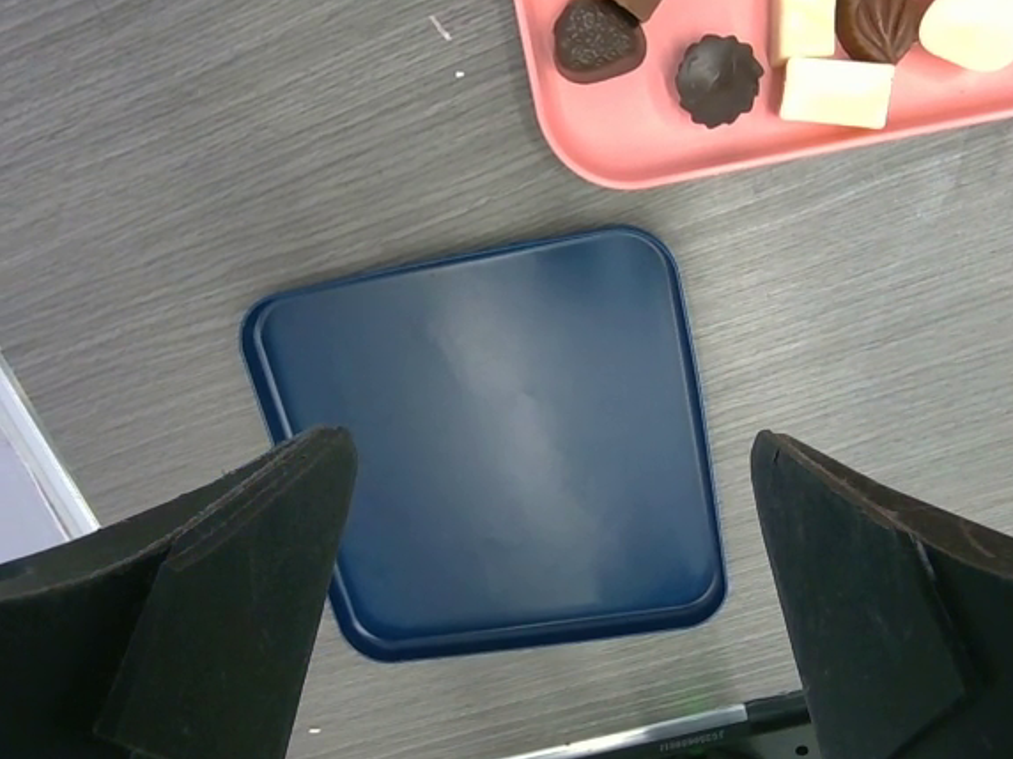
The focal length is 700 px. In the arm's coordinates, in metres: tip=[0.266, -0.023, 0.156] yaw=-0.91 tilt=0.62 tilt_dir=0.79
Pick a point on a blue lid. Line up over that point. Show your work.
Blue lid: at (512, 386)
Spot straight below the gripper: (584, 310)
Gap right in the picture ≈ -0.031 m
Gap up in the picture ≈ -0.033 m
Picture right, in the arm's axes = (cos(yaw), sin(yaw)) = (cos(-0.91), sin(-0.91)) = (0.614, -0.790)
Picture up, in the arm's axes = (-sin(yaw), cos(yaw)) = (0.790, 0.614)
Move = gap right × picture right + gap up × picture up = -0.031 × (0.614, -0.790) + (-0.033) × (0.790, 0.614) = (-0.045, 0.004) m
New position = tip + move = (0.266, -0.023) + (-0.045, 0.004) = (0.221, -0.019) m
Distance to move = √((-0.045)² + 0.004²) = 0.045 m
Lined up already (within 0.02 m)? 0.045 ≥ 0.02, so no
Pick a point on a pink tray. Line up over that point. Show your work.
Pink tray: at (622, 131)
Spot straight below the gripper: (584, 310)
Gap right in the picture ≈ 0.013 m
Gap up in the picture ≈ 0.071 m
Picture right, in the arm's axes = (cos(yaw), sin(yaw)) = (cos(-0.91), sin(-0.91)) = (0.614, -0.790)
Picture up, in the arm's axes = (-sin(yaw), cos(yaw)) = (0.790, 0.614)
Move = gap right × picture right + gap up × picture up = 0.013 × (0.614, -0.790) + 0.071 × (0.790, 0.614) = (0.064, 0.033) m
New position = tip + move = (0.266, -0.023) + (0.064, 0.033) = (0.330, 0.010) m
Distance to move = √(0.064² + 0.033²) = 0.072 m
Lined up already (within 0.02 m)? 0.072 ≥ 0.02, so no
